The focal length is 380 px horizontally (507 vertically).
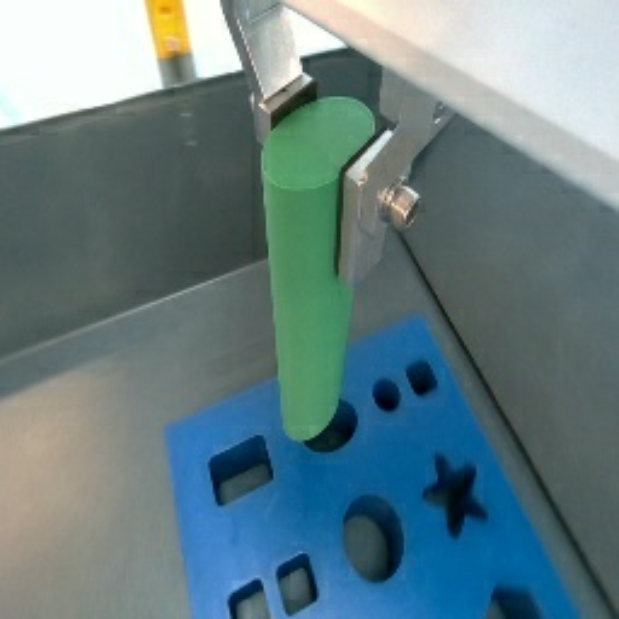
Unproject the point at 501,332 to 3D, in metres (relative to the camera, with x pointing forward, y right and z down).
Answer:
(0.357, 0.190, 0.017)

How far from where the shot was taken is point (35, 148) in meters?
0.30

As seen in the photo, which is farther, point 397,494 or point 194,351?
point 194,351

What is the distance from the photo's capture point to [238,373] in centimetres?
36.5

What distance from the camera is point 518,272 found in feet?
1.15

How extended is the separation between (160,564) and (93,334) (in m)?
0.19

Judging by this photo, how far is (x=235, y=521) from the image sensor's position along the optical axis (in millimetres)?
260

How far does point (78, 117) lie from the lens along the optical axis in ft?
0.99

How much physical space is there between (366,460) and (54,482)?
0.853 ft

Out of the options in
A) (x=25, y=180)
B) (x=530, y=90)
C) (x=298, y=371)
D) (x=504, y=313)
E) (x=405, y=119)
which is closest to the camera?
(x=530, y=90)

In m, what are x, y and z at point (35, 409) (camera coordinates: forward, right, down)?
(0.342, -0.245, 0.069)

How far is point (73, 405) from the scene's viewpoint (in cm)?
34.6

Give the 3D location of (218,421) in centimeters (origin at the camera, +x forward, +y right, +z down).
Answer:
(29.1, -6.5, 6.5)

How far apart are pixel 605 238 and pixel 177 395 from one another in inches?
15.09

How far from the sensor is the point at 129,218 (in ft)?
1.15

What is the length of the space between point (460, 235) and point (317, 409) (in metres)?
0.28

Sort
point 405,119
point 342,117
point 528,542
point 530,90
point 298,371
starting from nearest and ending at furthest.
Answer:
1. point 530,90
2. point 405,119
3. point 342,117
4. point 298,371
5. point 528,542

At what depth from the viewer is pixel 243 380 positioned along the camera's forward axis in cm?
36.2

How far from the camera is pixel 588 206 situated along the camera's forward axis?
1.040ft

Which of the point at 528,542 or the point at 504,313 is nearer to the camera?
the point at 528,542

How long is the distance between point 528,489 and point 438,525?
0.12 metres

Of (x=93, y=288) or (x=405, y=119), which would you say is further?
(x=93, y=288)

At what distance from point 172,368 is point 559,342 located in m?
0.35
